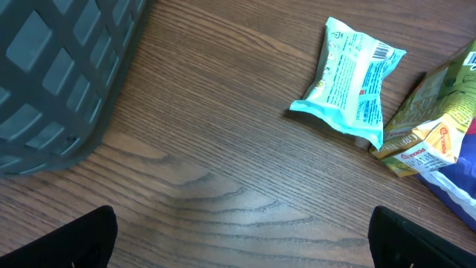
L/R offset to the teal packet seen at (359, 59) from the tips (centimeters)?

right by 11.8

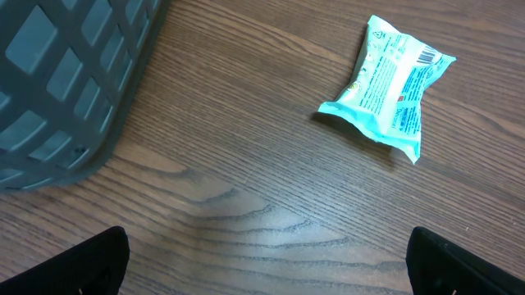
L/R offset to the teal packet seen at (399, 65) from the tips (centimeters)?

right by 11.8

